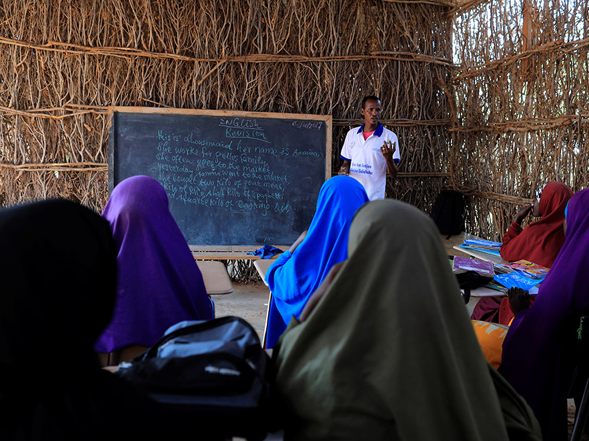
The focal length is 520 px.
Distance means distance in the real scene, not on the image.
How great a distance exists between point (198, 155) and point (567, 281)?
3.81 m

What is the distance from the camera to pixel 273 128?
5.21 m

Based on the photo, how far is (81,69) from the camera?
5182mm

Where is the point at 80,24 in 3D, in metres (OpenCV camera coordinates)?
(-2.07, -1.90, 5.14)

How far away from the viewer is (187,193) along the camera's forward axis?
203 inches

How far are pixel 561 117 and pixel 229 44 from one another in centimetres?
322

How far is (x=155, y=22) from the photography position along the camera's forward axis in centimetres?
516

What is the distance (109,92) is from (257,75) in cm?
146

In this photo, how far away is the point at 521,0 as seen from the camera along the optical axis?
4650 mm

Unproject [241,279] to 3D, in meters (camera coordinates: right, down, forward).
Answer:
(-0.57, 0.64, 5.64)

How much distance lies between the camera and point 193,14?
520 centimetres

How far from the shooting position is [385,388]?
3.44ft

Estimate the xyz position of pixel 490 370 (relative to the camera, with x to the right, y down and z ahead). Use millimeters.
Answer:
(518, 398, 1339)

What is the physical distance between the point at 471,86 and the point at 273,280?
3.86 metres

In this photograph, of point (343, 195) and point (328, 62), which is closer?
point (343, 195)

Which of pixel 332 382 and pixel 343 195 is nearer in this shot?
pixel 332 382

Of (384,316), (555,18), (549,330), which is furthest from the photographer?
(555,18)

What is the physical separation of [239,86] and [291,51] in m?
0.66

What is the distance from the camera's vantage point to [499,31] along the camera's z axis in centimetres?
497

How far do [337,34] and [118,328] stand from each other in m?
4.27

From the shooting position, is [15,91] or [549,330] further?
[15,91]

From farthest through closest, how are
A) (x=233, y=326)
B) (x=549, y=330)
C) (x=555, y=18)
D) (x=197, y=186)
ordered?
(x=197, y=186) → (x=555, y=18) → (x=549, y=330) → (x=233, y=326)

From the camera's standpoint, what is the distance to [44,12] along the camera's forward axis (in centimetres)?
510
